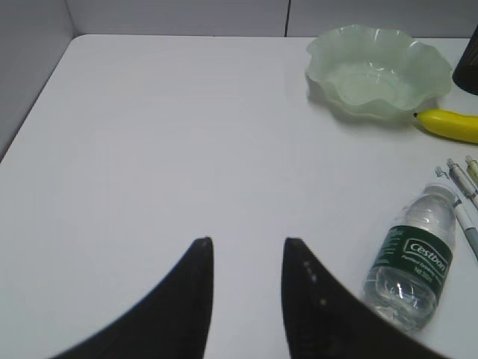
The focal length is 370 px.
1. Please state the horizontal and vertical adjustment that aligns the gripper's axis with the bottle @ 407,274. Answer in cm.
It's 14.4 centimetres right and 12.8 centimetres down in the gripper's frame.
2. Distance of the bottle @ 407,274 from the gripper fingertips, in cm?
The bottle @ 407,274 is 25.8 centimetres away.
